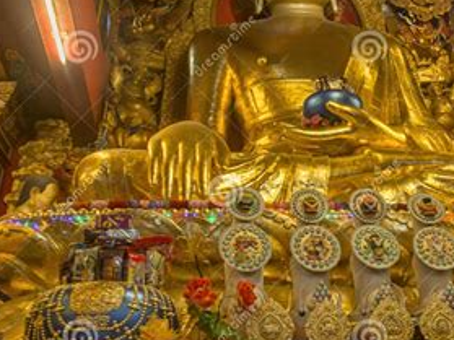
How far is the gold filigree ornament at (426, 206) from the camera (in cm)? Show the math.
Edge pixels: (407, 208), (444, 208)
True span ≈ 12.8 cm
Apparent span = 444 - 407 = 37 px
Focal length ≈ 630 px
Distance = focal length · true span / apparent span = 630 · 12.8 / 37 = 217.9 cm
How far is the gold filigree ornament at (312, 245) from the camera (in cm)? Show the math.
Edge pixels: (289, 248), (341, 248)
True span ≈ 16.5 cm
Apparent span = 341 - 289 = 52 px
Distance = focal length · true span / apparent span = 630 · 16.5 / 52 = 199.9 cm
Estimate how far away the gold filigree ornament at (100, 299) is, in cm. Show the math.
Edge pixels: (69, 298), (124, 295)
True span ≈ 13.8 cm
Apparent span = √((124 - 69)² + (298 - 295)²) = 55 px
Distance = focal length · true span / apparent span = 630 · 13.8 / 55 = 158.1 cm
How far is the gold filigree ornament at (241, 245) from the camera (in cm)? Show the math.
Edge pixels: (218, 248), (272, 248)
True span ≈ 17.0 cm
Apparent span = 272 - 218 = 54 px
Distance = focal length · true span / apparent span = 630 · 17.0 / 54 = 198.3 cm
